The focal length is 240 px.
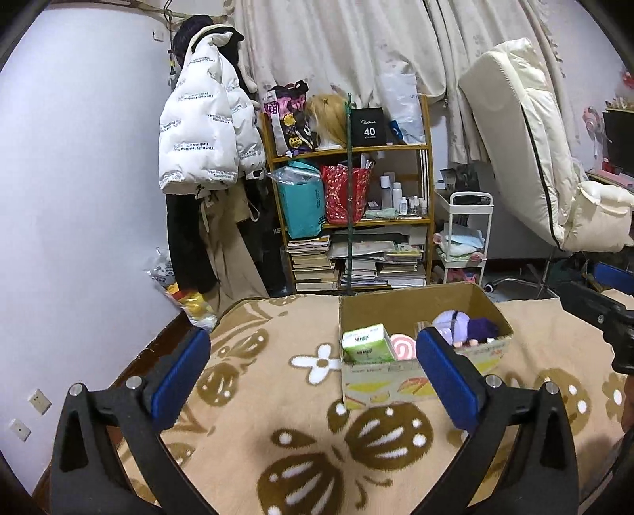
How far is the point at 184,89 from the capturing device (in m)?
0.634

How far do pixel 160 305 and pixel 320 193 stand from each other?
96.6 centimetres

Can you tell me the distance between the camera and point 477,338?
0.896 ft

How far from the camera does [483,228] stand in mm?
1167

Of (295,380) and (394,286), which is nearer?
(295,380)

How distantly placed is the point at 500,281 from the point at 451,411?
1.357 meters

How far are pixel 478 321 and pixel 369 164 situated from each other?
83.6cm

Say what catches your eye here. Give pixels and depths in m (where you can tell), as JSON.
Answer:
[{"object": "purple plush doll", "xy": [455, 322], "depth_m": 0.302}, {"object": "leaning mattress", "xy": [522, 138]}, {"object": "white puffer jacket", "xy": [206, 131], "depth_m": 0.679}, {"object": "pink swirl cushion", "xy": [402, 348], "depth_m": 0.331}, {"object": "wooden shelf", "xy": [356, 221], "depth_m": 1.048}, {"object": "white trolley", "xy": [471, 209], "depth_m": 0.771}]

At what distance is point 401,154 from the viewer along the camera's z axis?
1.127 m

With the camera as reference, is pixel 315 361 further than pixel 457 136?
No

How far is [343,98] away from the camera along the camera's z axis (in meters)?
0.897

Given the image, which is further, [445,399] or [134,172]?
[134,172]

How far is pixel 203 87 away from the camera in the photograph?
2.156 ft

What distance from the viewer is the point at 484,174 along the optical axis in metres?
1.019

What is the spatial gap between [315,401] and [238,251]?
88.0 cm

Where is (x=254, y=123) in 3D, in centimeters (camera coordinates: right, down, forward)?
(-24.6, -56.6, 89.1)

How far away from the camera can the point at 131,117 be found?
798mm

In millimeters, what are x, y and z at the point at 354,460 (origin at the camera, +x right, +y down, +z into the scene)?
(52, 259, 231)
